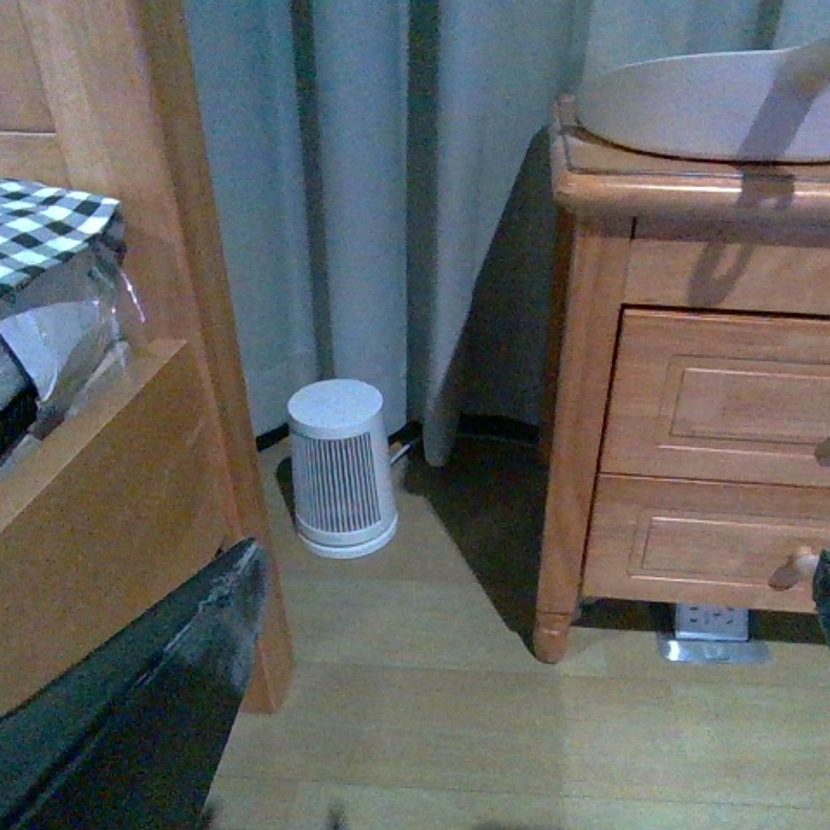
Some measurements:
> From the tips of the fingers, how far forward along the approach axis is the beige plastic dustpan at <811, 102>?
Around 39.7 centimetres forward.
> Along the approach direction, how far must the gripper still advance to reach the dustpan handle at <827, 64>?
It's 35.7 centimetres.
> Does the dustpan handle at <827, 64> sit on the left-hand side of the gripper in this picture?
No.
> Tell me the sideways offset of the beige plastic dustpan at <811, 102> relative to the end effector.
Around 20.2 centimetres to the right.
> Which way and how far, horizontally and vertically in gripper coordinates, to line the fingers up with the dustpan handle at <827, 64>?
Move the gripper 18.9 centimetres to the right and 5.2 centimetres up.
